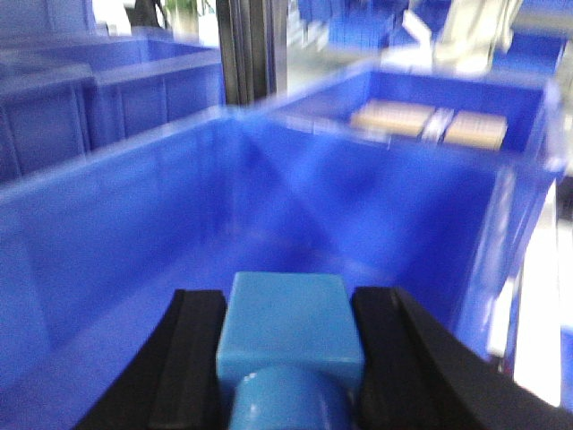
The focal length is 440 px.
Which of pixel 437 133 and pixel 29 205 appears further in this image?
pixel 437 133

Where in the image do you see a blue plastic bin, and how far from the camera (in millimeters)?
[108,225], 406 millimeters

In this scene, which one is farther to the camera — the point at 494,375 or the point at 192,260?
the point at 192,260

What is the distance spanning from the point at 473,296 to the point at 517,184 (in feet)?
0.617

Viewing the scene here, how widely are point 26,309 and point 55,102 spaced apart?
35.4 cm

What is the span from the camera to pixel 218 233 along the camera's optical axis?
58.3 centimetres

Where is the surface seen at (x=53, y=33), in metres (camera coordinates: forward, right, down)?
(0.948, -0.492, -0.358)

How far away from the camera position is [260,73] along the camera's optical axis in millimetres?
803

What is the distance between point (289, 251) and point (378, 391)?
48.3cm

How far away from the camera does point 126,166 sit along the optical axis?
0.406 meters

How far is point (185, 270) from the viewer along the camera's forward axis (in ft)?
1.664

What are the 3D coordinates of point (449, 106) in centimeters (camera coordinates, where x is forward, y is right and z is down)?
(86.2, 32.3, -18.5)

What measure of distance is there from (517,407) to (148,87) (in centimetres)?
74.5

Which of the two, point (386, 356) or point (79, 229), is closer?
point (386, 356)

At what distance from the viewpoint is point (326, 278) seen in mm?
112

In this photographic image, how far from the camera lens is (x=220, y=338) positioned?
9.2cm

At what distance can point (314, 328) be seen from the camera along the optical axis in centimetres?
9.5

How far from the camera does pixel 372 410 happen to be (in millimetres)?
78
